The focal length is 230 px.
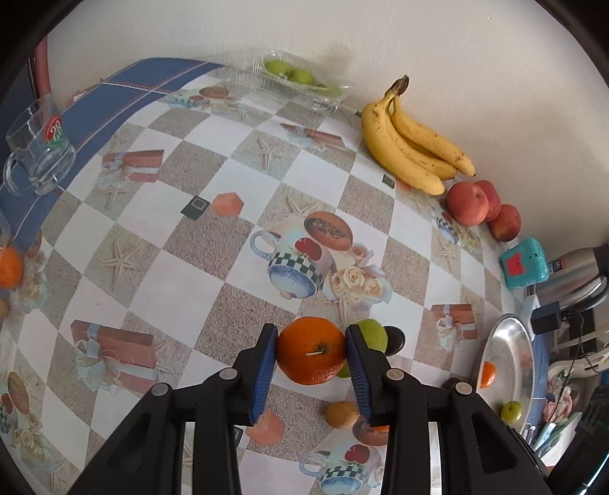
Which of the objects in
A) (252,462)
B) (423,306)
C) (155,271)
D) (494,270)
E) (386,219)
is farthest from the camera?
(494,270)

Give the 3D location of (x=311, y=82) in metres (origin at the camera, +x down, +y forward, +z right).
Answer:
(-0.305, 0.296, 0.004)

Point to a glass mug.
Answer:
(38, 149)

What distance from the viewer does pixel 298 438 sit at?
154mm

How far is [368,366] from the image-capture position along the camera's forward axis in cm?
7.9

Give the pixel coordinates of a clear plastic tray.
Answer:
(293, 82)

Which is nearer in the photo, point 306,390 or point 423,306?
point 306,390

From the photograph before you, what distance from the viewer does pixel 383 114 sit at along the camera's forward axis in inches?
10.67

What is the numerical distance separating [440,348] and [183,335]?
0.261 meters

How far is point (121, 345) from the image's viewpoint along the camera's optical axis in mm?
135

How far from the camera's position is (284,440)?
0.491 feet

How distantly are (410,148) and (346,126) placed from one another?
0.108 meters

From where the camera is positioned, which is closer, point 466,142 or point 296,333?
point 296,333

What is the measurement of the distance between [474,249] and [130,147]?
513mm

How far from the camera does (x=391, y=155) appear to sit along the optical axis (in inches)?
11.00

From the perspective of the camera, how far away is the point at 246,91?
28.8 cm

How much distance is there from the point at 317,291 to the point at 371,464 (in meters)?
0.180

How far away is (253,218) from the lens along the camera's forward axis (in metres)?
0.212

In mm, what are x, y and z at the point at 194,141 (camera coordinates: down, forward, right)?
(-148, 219, -133)
